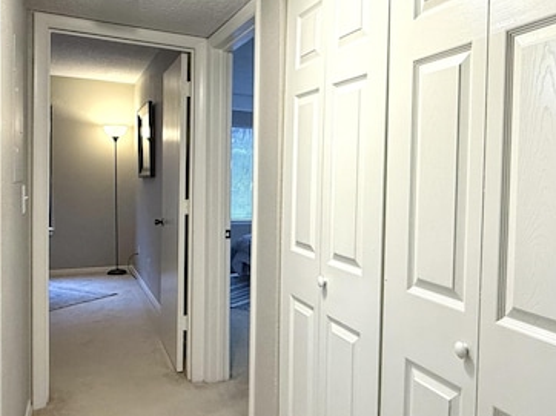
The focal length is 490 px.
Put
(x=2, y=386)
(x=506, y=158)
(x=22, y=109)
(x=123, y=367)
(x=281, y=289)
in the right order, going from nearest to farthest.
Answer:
(x=506, y=158) → (x=2, y=386) → (x=281, y=289) → (x=22, y=109) → (x=123, y=367)

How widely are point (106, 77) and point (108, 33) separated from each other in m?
3.05

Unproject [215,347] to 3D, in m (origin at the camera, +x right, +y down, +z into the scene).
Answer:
(-0.36, 0.86, 3.16)

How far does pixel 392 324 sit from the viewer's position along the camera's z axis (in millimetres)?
1358

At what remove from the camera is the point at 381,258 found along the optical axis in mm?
1391

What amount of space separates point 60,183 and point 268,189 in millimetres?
4619

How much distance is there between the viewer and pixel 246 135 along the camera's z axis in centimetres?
682

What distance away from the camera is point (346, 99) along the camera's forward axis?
156cm

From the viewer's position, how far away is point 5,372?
1682 millimetres

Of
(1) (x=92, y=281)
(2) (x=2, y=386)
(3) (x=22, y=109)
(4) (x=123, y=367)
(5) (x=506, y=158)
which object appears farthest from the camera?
(1) (x=92, y=281)

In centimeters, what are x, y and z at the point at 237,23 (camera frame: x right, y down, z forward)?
(-19, -94, 253)

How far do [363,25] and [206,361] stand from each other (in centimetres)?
235

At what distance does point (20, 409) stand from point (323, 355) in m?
1.39

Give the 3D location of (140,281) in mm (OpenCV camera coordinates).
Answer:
(-1432, 783, 5597)

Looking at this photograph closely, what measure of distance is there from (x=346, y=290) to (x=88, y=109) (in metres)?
5.24

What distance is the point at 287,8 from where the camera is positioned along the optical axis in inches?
78.6

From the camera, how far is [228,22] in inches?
105

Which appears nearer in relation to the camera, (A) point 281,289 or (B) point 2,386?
(B) point 2,386

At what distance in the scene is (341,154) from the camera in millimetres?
1591

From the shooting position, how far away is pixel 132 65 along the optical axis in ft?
16.2

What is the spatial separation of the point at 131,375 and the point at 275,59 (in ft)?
7.35

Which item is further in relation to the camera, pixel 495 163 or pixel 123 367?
pixel 123 367

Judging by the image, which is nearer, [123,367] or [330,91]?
[330,91]
